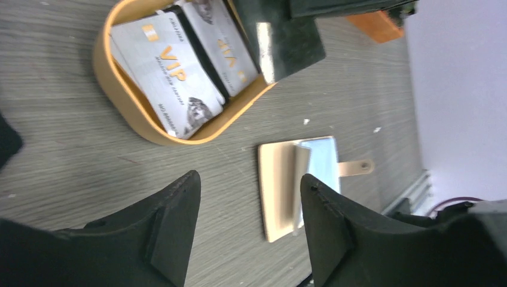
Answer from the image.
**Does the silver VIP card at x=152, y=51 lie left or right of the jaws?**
left

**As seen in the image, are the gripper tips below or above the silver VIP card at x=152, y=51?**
below

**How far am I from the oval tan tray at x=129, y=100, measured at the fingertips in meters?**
about 0.083 m

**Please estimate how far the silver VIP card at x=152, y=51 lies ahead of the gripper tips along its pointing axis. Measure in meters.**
about 0.085 m

